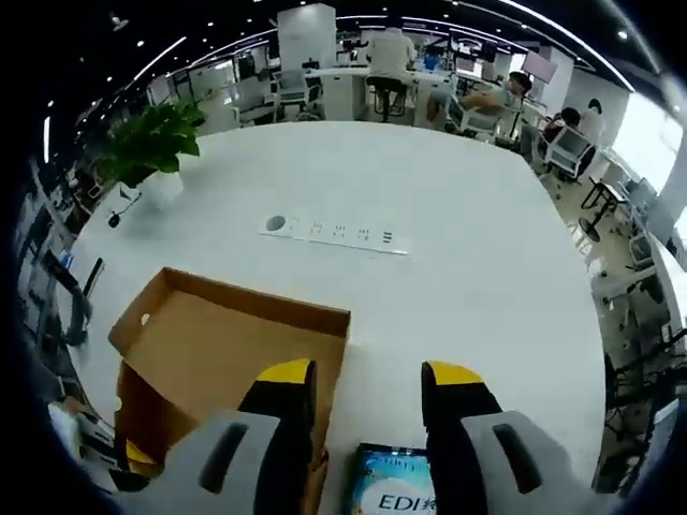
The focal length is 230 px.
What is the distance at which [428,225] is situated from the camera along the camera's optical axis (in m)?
0.406

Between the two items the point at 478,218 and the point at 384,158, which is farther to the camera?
the point at 384,158

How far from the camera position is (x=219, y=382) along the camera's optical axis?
0.190 meters

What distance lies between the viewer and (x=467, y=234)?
15.53 inches

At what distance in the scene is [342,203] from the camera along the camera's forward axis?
0.441 metres

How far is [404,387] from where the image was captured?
0.245 m

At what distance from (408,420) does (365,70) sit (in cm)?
313.4

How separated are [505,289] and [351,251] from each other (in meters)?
0.268

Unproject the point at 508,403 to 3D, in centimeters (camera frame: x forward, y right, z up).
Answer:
(21.6, 20.2, -19.5)

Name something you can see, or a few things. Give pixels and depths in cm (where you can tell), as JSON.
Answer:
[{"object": "potted plant", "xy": [156, 141]}, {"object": "box", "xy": [231, 343], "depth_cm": 22.4}, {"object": "blue packet", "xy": [392, 488]}, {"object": "white power strip", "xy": [332, 233], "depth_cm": 39.3}]

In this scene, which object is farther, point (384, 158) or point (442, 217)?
point (384, 158)

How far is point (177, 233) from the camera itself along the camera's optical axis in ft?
1.329

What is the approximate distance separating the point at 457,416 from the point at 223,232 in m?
0.477

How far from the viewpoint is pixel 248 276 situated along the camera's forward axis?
33.9cm

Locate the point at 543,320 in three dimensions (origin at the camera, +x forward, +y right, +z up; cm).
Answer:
(28.4, 31.1, -9.9)

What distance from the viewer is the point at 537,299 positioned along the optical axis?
309 millimetres

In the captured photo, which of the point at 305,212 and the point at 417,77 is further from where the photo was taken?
the point at 417,77

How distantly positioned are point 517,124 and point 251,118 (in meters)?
3.546
